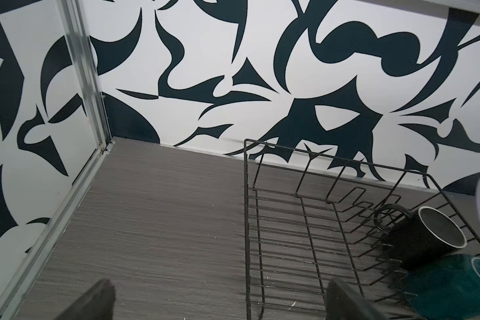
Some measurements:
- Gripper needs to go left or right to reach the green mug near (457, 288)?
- right
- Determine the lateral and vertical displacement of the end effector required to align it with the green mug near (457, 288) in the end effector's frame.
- right: 0.363 m, down: 0.211 m
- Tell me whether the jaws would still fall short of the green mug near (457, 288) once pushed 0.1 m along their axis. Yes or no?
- yes
